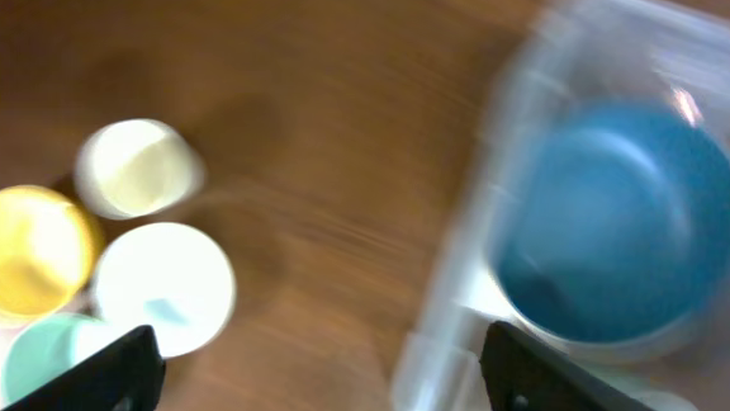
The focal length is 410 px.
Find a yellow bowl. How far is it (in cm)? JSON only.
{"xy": [25, 244], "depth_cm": 41.2}
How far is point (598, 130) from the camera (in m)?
0.37
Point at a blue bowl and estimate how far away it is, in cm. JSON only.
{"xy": [611, 263], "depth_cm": 38.2}
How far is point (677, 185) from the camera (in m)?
0.37
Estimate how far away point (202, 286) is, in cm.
38.9
